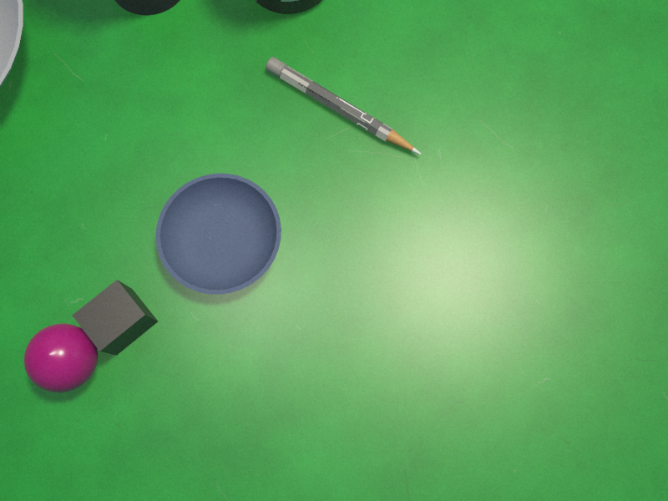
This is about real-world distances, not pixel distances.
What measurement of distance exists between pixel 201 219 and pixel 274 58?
0.416ft

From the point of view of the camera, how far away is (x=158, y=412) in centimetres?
43.1

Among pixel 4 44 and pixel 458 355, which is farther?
pixel 4 44

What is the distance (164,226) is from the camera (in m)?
0.44

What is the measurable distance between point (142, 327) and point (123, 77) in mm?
186

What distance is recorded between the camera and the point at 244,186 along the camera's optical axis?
45.1cm

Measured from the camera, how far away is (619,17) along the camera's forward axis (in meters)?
0.50

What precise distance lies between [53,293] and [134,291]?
55 mm

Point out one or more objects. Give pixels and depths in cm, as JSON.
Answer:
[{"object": "ball", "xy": [60, 358], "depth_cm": 39.8}, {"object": "bowl", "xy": [218, 234], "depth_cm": 45.4}]

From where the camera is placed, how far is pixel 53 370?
0.40m

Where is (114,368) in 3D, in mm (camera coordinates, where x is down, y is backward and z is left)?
(77, -437, 143)

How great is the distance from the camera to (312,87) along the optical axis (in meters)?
0.47

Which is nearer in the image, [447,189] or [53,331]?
[53,331]

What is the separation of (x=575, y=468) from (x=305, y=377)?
0.18 m

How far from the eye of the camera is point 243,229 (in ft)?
1.49

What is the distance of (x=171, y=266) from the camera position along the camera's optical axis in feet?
1.43

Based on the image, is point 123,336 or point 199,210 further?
point 199,210

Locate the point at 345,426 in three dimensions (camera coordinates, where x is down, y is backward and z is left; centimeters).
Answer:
(11.3, -42.9, -0.7)
